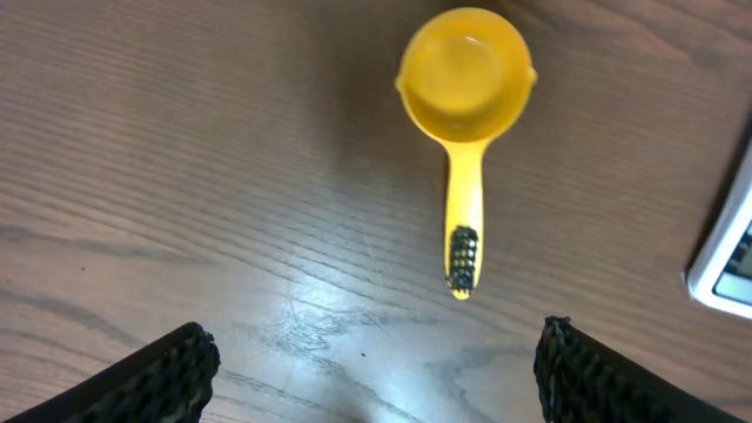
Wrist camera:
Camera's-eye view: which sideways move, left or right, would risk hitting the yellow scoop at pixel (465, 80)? Right.
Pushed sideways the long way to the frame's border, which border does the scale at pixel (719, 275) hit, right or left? Left.
